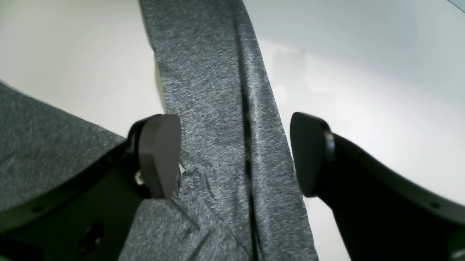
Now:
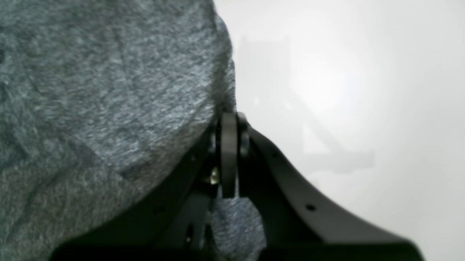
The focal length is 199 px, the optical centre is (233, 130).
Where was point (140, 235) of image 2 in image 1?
on the gripper
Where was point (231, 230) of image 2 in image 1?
out of view
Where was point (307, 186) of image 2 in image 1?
on the gripper
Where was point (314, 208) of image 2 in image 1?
on the gripper
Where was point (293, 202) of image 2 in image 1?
on the gripper
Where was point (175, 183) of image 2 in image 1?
on the gripper
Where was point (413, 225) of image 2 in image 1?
out of view
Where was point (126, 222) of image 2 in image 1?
on the gripper
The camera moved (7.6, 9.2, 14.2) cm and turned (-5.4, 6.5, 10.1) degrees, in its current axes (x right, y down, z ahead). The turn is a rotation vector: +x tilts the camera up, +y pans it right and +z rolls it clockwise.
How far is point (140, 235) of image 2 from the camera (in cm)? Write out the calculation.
Same point in image 1: it moves with the camera, so can't triangulate
Depth ≈ 4.8 cm
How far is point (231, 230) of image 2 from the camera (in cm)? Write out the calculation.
Same point in image 1: out of view, so can't triangulate
Depth ≈ 10.9 cm
